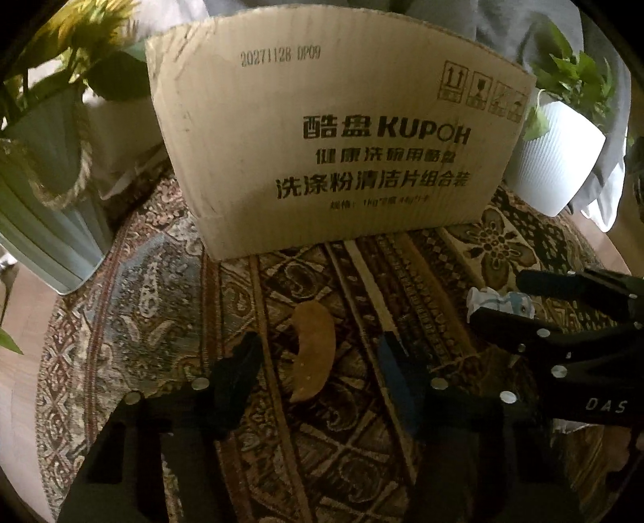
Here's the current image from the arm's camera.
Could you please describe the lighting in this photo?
The lighting is fairly dim, with the foreground in shadow.
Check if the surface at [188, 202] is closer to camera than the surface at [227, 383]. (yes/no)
No
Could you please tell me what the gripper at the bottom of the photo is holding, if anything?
Nothing, its jaws are open
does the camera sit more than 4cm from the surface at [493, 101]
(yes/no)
Yes
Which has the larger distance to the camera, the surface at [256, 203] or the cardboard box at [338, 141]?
Looking at the surface at [256, 203] and the cardboard box at [338, 141], the one further back is the surface at [256, 203].
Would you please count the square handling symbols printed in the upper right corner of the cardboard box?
Three symbols
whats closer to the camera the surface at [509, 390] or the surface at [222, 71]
Between the surface at [509, 390] and the surface at [222, 71], the one closer to the camera is the surface at [222, 71].
